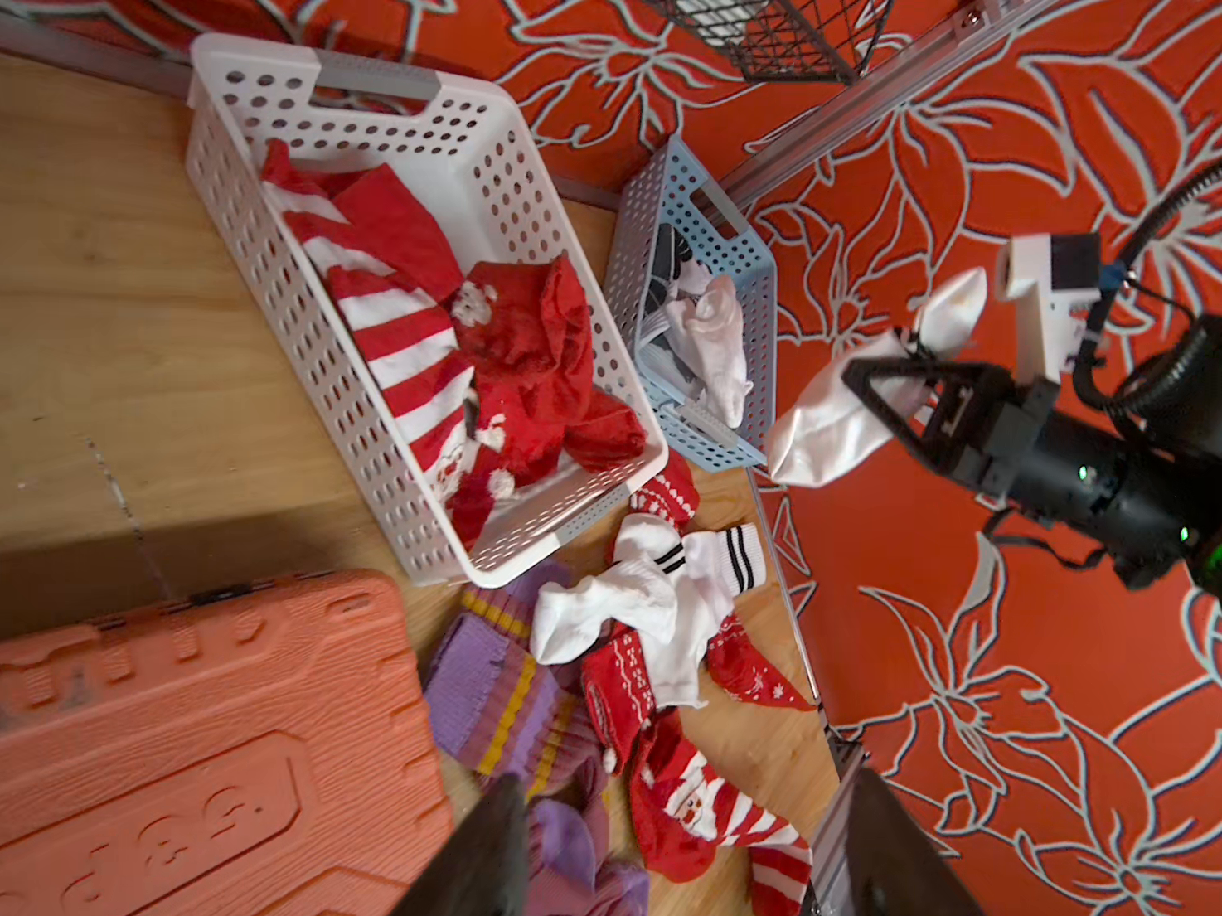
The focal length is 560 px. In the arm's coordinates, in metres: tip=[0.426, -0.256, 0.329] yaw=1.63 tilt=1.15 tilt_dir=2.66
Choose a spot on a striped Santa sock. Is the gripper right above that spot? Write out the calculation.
Striped Santa sock: at (694, 816)
Spot straight below the gripper: (255, 772)
Gap right in the image: about 0.323 m
Gap up in the image: about -0.038 m
Image right, in the arm's axes = (cos(yaw), sin(yaw)) = (cos(1.63), sin(1.63)) = (-0.059, 0.998)
Image up, in the arm's axes = (-sin(yaw), cos(yaw)) = (-0.998, -0.059)
Move = gap right * image right + gap up * image up = 0.323 * (-0.059, 0.998) + (-0.038) * (-0.998, -0.059) = (0.019, 0.325) m
Goal = tip + move = (0.426, -0.256) + (0.019, 0.325) = (0.445, 0.069) m
Distance to move = sqrt(0.019^2 + 0.325^2) = 0.326 m
Lined up (within 0.02 m)? 0.326 >= 0.02, so no
